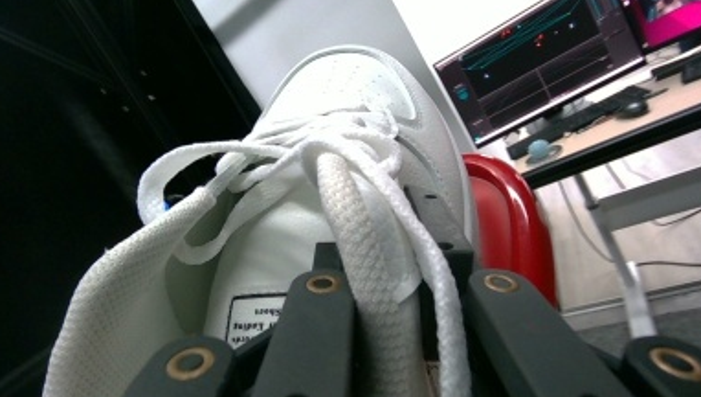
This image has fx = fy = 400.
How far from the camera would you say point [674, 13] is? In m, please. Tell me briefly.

Maybe 1.23 m.

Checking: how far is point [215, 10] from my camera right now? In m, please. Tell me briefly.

1.66 m or so.

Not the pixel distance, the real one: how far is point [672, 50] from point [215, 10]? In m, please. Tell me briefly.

Best guess: 1.68 m.

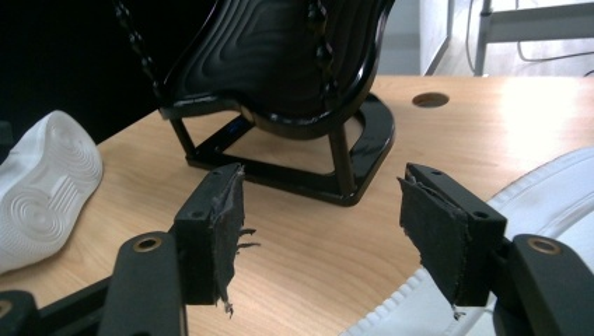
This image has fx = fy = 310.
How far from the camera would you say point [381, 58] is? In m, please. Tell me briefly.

Maybe 1.76 m.

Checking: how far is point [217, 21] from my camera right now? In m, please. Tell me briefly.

0.42 m or so.

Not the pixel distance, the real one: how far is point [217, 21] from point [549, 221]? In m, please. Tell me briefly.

Best guess: 0.43 m.

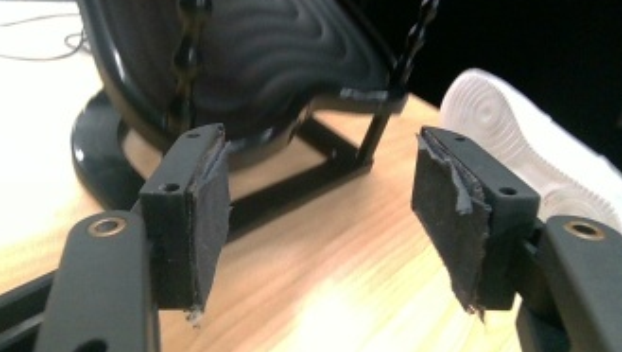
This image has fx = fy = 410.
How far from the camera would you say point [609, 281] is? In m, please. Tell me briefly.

Maybe 0.06 m.

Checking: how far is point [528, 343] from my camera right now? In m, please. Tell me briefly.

0.08 m or so.

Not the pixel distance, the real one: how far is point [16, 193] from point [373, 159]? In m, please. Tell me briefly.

Best guess: 0.33 m.

